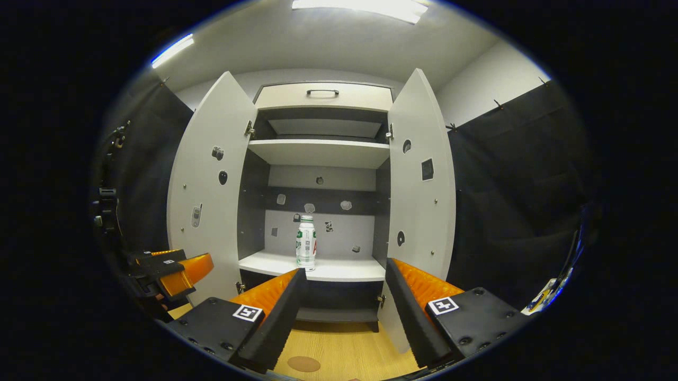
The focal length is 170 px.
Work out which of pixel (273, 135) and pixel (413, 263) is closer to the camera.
Pixel (413, 263).

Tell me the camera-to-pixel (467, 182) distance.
34.2 inches.

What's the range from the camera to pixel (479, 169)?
30.7 inches.

